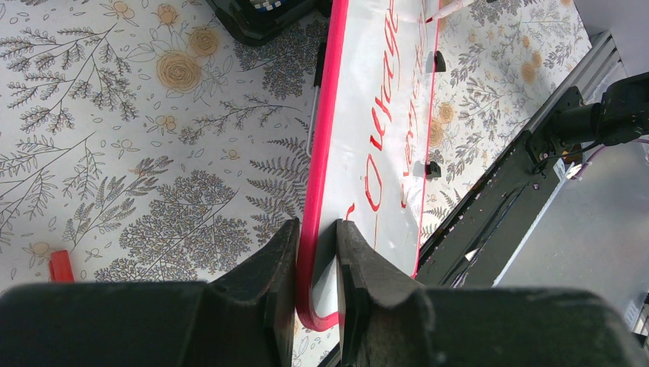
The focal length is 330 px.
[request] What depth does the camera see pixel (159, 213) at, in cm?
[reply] 30.3
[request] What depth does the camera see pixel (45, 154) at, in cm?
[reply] 26.8
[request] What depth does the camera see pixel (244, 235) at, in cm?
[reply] 33.7
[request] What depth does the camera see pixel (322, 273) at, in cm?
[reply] 13.0
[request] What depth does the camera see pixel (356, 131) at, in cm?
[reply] 16.0
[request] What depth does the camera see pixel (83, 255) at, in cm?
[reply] 27.6
